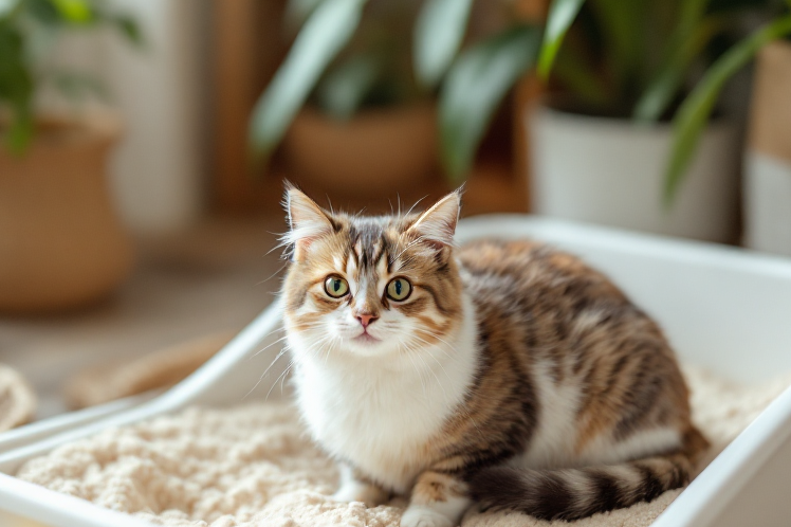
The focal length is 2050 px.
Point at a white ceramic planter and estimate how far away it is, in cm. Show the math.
Pixel: (632, 176)
Edge pixels: (533, 156), (738, 197)
Apparent span = √((738 − 533)² + (197 − 156)²) = 209 px
Actual span ≈ 16.6 cm
Depth = focal length × actual span ÷ apparent span = 2050 × 16.6 ÷ 209 = 162.8 cm
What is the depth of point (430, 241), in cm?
109.6
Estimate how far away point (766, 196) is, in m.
1.48
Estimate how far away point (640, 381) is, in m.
1.14
